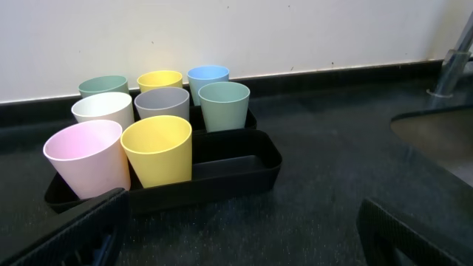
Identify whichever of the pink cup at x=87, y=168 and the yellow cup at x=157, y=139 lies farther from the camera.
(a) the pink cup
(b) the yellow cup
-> b
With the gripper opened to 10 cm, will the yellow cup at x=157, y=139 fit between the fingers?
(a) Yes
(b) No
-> a
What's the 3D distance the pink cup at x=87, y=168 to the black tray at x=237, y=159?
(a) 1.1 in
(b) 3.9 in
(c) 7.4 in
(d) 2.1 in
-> c
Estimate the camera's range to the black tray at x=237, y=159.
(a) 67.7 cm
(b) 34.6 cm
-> b
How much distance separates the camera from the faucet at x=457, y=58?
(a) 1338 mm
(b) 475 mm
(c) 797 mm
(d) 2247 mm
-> b
